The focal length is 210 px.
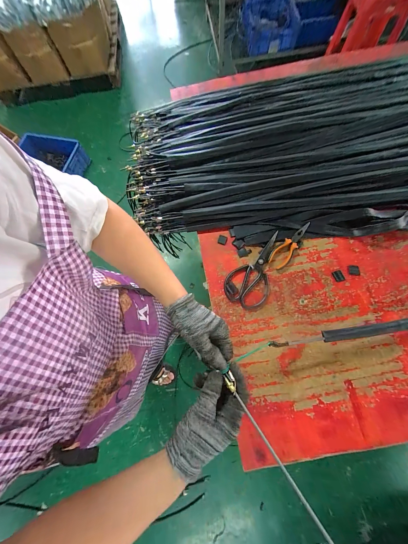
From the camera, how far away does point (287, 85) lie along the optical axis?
794mm

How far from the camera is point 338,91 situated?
783 mm

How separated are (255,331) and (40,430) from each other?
1.396ft

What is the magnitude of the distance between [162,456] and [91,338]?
0.570 feet

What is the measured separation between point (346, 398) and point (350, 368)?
64mm

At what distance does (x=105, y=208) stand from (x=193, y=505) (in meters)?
1.350

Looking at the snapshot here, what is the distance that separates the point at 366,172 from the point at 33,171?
2.592 ft

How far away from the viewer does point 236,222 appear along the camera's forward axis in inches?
23.77

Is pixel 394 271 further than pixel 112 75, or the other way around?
pixel 112 75

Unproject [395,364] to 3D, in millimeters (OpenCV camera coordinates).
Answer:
(435, 210, 482)

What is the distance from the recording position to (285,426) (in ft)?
1.501

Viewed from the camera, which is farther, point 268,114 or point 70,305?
point 268,114

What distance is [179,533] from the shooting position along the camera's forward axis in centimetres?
94.6

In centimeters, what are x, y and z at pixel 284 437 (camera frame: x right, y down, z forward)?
(17.2, 35.2, 45.2)

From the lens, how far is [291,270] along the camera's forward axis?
567 millimetres

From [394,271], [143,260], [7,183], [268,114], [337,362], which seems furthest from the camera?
[268,114]

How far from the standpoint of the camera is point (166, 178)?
0.634 metres

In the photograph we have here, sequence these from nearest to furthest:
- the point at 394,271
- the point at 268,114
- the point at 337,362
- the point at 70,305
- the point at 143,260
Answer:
1. the point at 70,305
2. the point at 143,260
3. the point at 337,362
4. the point at 394,271
5. the point at 268,114

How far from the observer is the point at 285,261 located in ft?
1.882

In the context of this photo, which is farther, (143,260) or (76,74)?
(76,74)

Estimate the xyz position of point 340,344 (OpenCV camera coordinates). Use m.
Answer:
(0.322, 0.170, 0.500)

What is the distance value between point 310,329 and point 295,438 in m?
0.231

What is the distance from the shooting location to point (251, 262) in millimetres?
575
